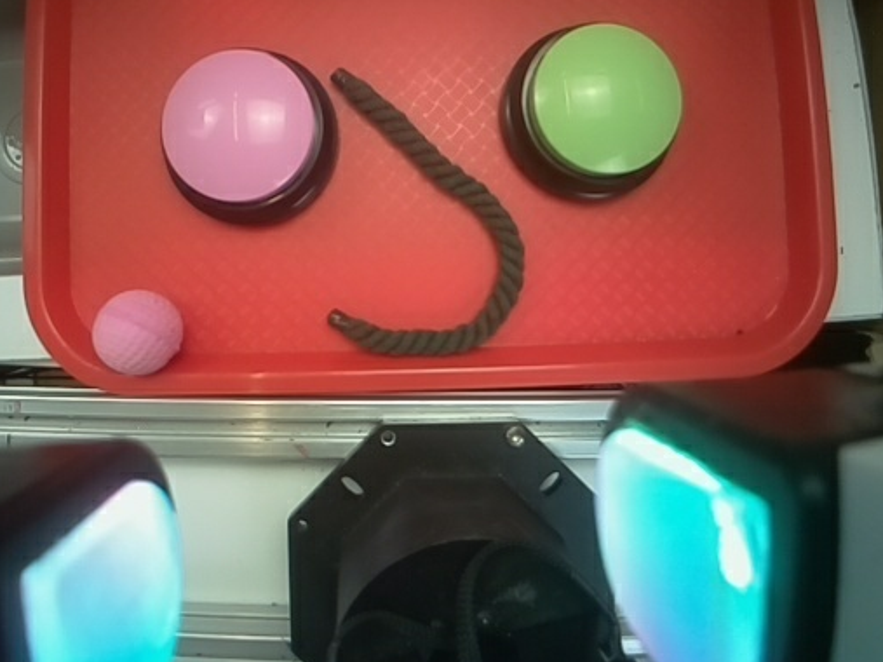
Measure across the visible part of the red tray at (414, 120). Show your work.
Physical size: about 42.0 cm
Opposite edges: (26, 120), (826, 120)
Size in the image = 826 - 26 = 800 px
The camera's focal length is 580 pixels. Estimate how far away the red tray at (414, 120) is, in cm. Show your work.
Depth = focal length * physical size / size in the image = 580 * 42.0 / 800 = 30.4 cm
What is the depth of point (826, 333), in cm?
31.0
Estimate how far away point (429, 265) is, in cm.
29.5
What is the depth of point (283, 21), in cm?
30.0
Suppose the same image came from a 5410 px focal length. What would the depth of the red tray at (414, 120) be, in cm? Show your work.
Depth = focal length * physical size / size in the image = 5410 * 42.0 / 800 = 284.0 cm
